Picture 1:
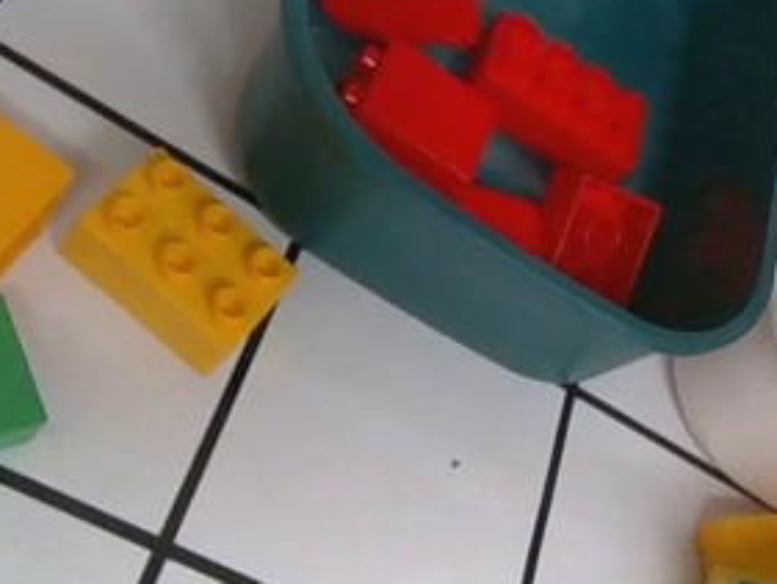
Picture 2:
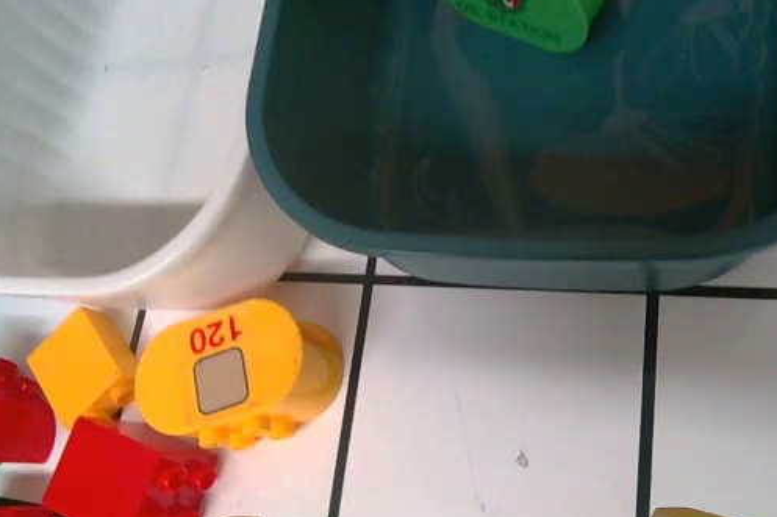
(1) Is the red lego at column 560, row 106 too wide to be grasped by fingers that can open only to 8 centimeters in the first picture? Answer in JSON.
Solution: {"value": false}
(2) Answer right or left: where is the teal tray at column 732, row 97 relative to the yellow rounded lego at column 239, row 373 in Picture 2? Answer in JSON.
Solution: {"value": "right"}
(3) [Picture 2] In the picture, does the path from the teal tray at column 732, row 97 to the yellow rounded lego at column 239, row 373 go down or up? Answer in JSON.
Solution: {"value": "down"}
